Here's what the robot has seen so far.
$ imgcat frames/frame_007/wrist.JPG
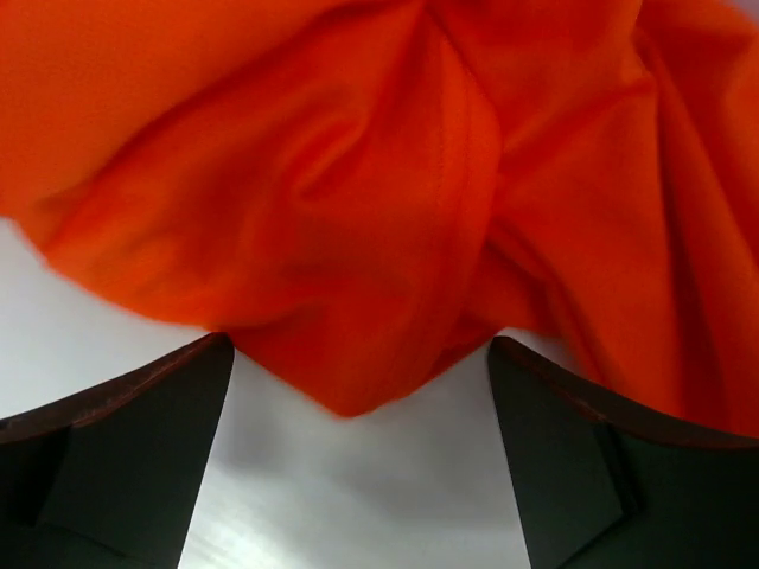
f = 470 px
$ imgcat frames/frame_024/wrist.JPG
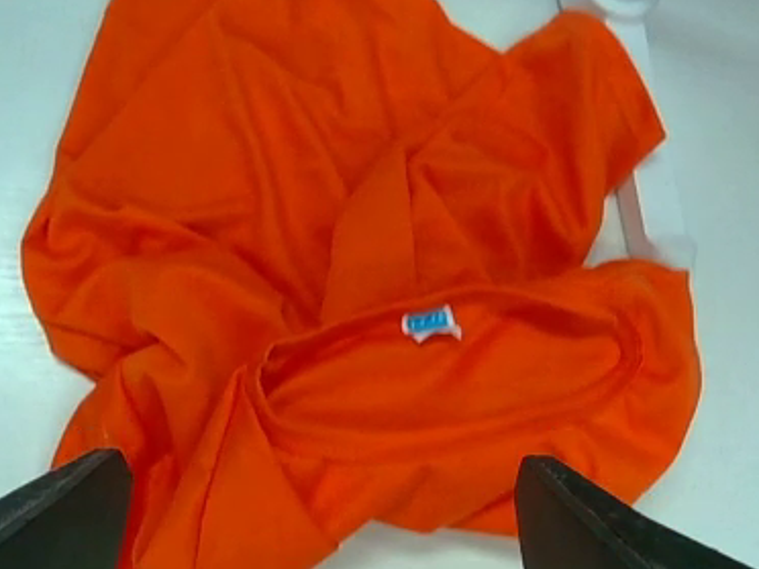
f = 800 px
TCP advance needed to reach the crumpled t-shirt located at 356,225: 9.7 inches
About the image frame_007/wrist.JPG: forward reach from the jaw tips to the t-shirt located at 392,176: 1.0 inches
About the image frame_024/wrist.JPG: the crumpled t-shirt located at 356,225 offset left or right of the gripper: right 0.4 inches
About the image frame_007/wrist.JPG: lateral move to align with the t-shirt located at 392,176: right 0.4 inches
